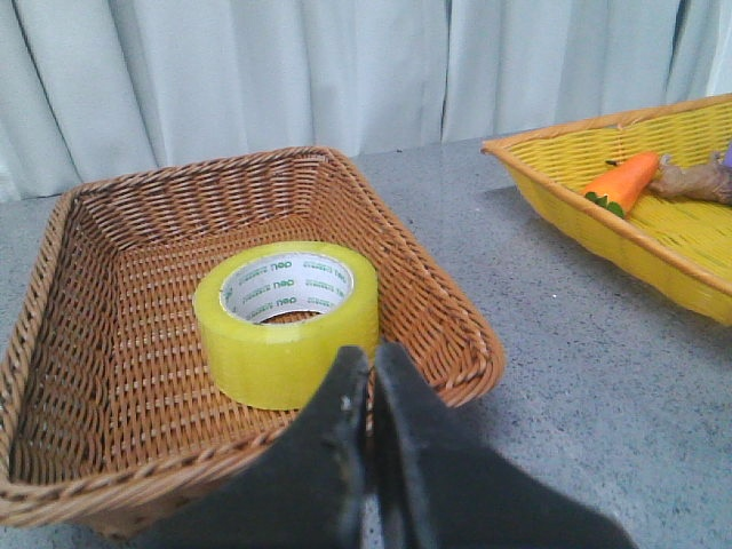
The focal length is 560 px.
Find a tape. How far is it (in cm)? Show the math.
Pixel: (268, 365)
Edges: (202, 339), (377, 310)
Span in pixels = sqrt((377 - 202)**2 + (339 - 310)**2) = 177 px
True span ~ 10.1 cm
Distance = focal length * true span / span in pixels = 560 * 10.1 / 177 = 32.0 cm
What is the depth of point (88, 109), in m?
0.584
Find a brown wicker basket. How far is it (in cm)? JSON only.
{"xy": [120, 431], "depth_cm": 31.8}
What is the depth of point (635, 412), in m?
0.333
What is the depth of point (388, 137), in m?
0.695
